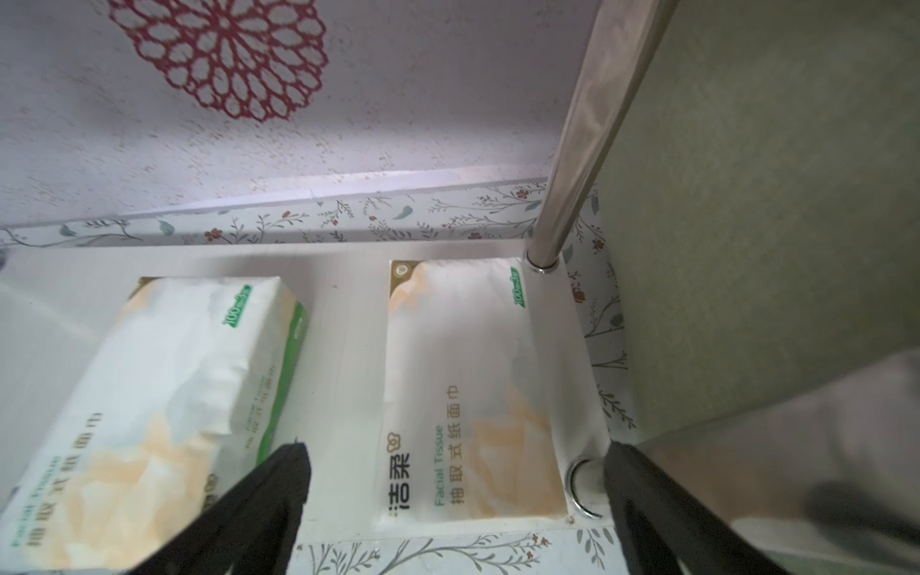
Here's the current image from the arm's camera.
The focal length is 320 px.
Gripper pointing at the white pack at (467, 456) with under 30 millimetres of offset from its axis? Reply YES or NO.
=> NO
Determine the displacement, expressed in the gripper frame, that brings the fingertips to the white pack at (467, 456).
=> 5 millimetres right, 45 millimetres down and 36 millimetres forward
